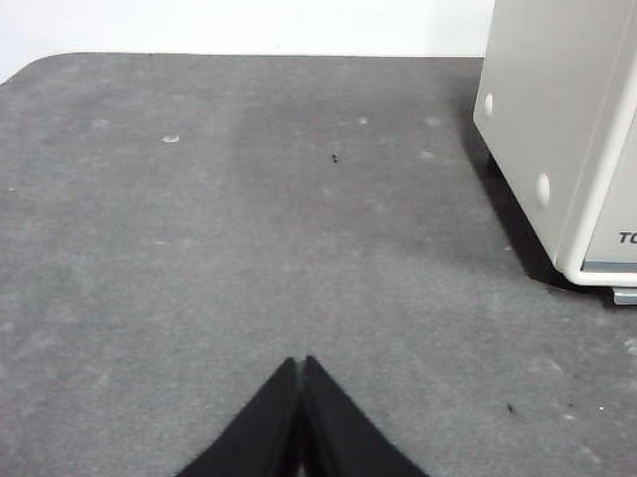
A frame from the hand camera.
Find the depth of the Toshiba toaster oven at (597, 95).

About 0.264 meters

i need the depth for point (225, 426)

About 0.252 meters

Distance of point (477, 379) from the lens?

About 0.280 meters

Estimate how far from the lens point (102, 367) is.

About 0.279 meters

